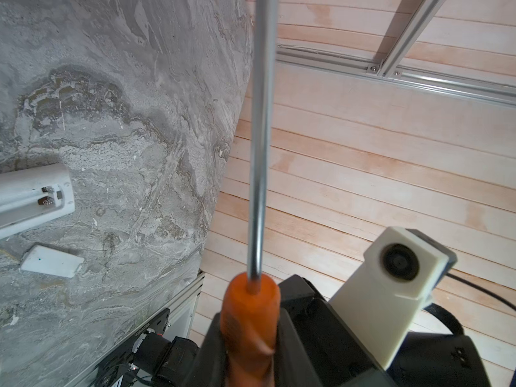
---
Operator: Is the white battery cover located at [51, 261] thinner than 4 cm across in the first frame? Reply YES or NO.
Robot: YES
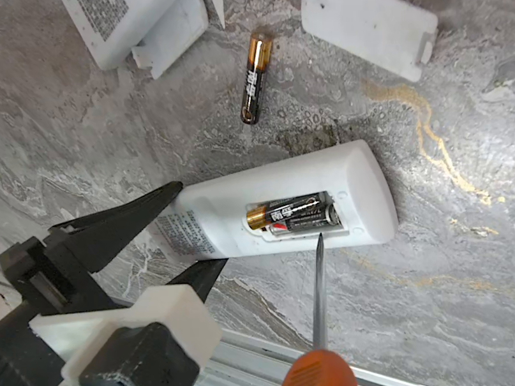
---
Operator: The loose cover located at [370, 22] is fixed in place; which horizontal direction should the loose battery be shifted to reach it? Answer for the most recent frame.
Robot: right
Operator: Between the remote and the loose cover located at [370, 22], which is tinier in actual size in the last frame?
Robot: the loose cover
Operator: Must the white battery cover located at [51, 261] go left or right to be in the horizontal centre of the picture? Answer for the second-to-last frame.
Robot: right
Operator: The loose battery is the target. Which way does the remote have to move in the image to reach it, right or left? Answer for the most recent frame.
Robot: left
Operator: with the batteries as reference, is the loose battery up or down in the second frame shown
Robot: up
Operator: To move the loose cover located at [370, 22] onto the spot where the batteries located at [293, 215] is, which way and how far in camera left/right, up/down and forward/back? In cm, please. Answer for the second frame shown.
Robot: left 3.3 cm; down 7.0 cm; forward 4.8 cm
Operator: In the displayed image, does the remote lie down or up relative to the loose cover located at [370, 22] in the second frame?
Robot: down
